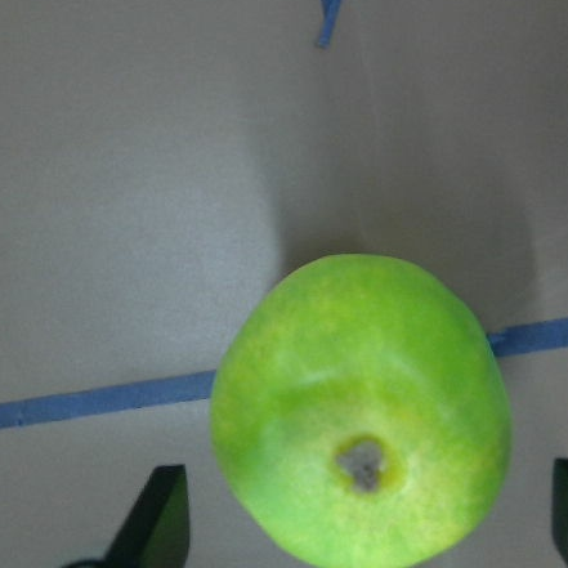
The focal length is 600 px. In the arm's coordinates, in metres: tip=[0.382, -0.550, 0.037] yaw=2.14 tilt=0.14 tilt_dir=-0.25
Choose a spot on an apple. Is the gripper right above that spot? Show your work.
Apple: at (361, 419)
Spot straight below the gripper: (366, 474)
Gap right in the image ≈ 0.000 m
Gap up in the image ≈ 0.028 m
Image right, in the arm's axes = (cos(yaw), sin(yaw)) = (cos(2.14), sin(2.14)) = (-0.539, 0.842)
Image up, in the arm's axes = (-sin(yaw), cos(yaw)) = (-0.842, -0.539)
Move = gap right · image right + gap up · image up = 0.000 · (-0.539, 0.842) + 0.028 · (-0.842, -0.539) = (-0.024, -0.015) m
Target = tip + move = (0.382, -0.550) + (-0.024, -0.015) = (0.358, -0.565) m
Length of the move = √((-0.024)² + (-0.015)²) = 0.028 m
Lined up (within 0.02 m)? 0.028 ≥ 0.02, so no
